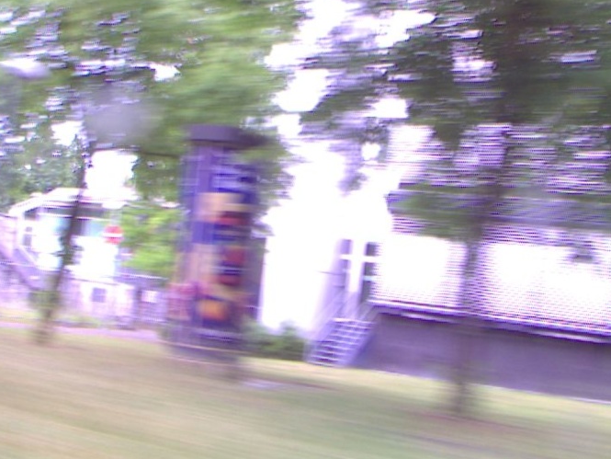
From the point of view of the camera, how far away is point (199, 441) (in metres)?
4.85

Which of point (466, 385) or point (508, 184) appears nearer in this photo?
point (466, 385)

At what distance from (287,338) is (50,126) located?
33.6ft

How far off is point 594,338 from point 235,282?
14.2m

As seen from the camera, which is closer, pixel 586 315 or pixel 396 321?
pixel 586 315

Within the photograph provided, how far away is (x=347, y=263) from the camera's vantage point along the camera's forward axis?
1350 inches

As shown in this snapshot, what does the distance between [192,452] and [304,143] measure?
10046mm

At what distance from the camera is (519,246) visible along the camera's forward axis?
2748cm

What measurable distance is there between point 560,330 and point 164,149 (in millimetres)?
12666

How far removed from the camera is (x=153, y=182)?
62.1 feet

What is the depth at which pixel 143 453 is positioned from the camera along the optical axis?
406 cm

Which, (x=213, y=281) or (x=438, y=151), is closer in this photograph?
(x=438, y=151)

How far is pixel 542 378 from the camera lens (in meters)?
26.9

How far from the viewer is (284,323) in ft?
97.8

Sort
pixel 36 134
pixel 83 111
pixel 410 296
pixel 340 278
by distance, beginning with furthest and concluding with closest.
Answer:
pixel 340 278 > pixel 410 296 > pixel 36 134 > pixel 83 111

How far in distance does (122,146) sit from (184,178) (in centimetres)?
145

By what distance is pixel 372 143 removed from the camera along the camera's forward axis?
12105 millimetres

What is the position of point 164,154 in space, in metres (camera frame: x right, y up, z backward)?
(-2.98, 1.49, -20.02)

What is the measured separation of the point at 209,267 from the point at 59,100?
636 centimetres

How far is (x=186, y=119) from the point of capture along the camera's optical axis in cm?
1639

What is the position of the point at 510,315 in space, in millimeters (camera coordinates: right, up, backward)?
(6391, -2564, -27736)

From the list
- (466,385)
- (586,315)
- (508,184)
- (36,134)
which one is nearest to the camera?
(466,385)

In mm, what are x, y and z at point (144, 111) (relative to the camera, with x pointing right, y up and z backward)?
(-2853, 1988, -16990)
